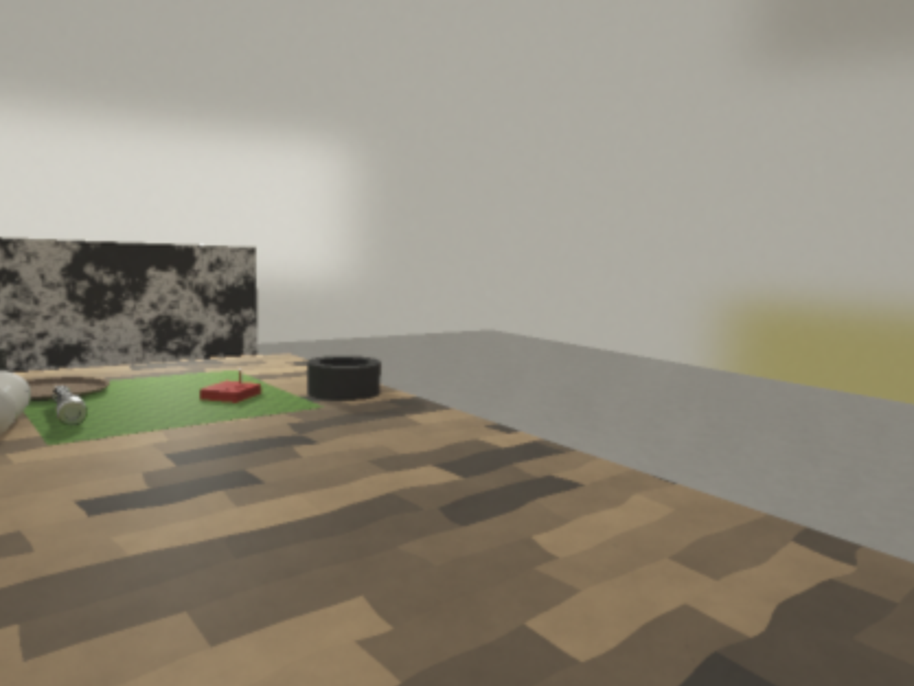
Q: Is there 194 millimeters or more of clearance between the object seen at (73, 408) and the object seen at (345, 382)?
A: Yes.
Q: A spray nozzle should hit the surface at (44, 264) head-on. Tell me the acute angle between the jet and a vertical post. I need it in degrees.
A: 90
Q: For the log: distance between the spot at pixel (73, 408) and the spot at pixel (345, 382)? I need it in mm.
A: 329
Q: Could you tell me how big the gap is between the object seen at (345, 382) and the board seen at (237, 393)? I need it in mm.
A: 65
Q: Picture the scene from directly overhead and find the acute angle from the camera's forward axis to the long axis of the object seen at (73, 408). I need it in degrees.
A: 36
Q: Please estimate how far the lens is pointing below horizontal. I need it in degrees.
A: 8
